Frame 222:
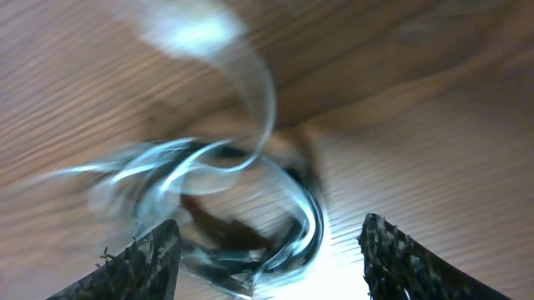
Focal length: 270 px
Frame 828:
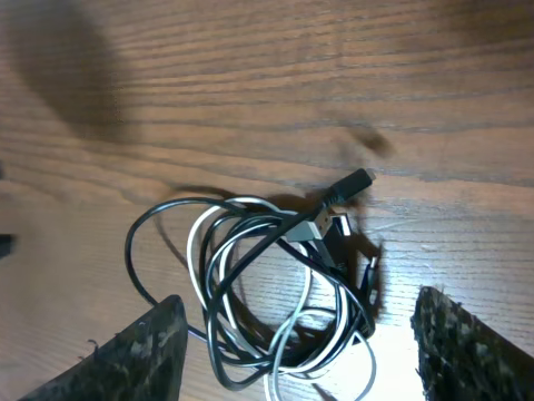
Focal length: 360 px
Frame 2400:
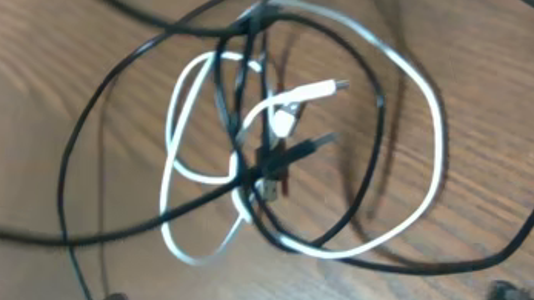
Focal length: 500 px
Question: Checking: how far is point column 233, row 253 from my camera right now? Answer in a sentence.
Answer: I'd say 0.323 m.

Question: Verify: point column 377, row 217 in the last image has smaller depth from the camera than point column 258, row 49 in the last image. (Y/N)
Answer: Y.

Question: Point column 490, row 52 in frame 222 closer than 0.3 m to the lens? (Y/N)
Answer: Y.

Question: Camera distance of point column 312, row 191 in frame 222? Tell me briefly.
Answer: Roughly 0.180 m.

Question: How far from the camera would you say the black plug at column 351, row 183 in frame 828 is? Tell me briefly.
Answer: Close to 0.208 m.

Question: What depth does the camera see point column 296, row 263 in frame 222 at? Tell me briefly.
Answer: Depth: 0.183 m.

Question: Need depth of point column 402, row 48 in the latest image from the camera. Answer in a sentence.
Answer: The depth is 0.305 m.

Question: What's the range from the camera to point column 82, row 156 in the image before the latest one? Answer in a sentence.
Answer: Its depth is about 0.307 m.

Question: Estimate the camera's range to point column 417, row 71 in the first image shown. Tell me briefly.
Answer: About 0.164 m from the camera.

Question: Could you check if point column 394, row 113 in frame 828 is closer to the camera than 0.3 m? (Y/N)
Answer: Y.

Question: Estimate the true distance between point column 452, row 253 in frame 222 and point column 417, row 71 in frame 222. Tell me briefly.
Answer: Close to 0.113 m.

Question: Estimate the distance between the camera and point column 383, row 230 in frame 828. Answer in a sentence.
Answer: I'd estimate 0.207 m.

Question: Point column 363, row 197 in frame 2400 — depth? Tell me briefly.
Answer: Approximately 0.294 m.

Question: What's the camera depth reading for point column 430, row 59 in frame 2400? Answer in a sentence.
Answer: It's roughly 0.295 m from the lens.

